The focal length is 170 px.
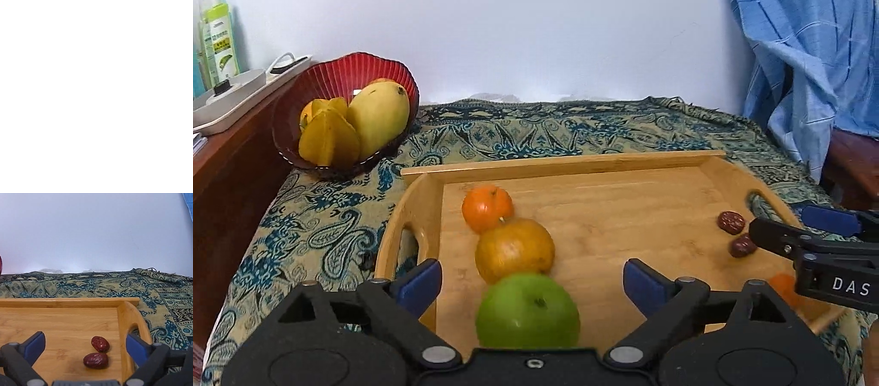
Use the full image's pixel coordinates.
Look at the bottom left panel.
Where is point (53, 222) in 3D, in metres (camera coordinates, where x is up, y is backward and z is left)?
(0.253, -0.588, 0.158)

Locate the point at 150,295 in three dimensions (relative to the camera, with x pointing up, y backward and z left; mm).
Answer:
(-15, -397, -129)

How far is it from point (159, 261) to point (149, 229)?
0.13 meters

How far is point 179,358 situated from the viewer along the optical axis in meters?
0.08

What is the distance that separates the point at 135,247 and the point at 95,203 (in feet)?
0.71

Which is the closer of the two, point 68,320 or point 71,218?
point 68,320

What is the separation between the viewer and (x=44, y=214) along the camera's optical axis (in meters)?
0.58

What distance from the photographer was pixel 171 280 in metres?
0.47

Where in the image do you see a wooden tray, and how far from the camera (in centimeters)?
(56, 301), 33.3 centimeters

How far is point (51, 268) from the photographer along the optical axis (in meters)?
0.67

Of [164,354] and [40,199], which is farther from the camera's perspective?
[40,199]

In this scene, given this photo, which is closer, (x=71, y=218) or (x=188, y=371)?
(x=188, y=371)

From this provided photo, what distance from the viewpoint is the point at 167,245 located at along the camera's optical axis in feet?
1.98

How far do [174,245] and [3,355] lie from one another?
0.66 meters

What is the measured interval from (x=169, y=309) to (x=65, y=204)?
0.49 meters

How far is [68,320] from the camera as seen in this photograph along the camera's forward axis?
11.81 inches

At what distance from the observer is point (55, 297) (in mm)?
405

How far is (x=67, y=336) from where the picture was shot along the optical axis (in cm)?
26.1
